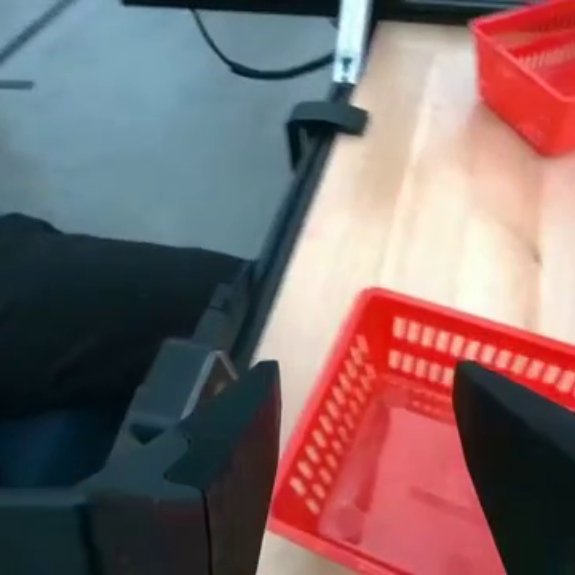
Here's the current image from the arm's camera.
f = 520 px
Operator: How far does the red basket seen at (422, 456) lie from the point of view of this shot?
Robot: Around 246 millimetres
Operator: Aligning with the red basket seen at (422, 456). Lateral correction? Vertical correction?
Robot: Right 36 millimetres; down 104 millimetres
